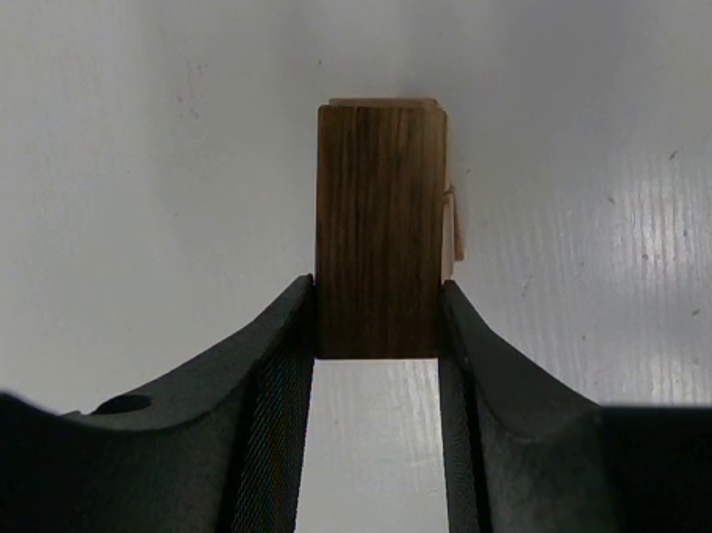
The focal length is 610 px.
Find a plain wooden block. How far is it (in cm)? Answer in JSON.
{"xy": [381, 147], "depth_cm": 14.2}
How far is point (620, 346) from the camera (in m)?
0.28
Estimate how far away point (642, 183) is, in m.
0.27
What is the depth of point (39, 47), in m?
0.30
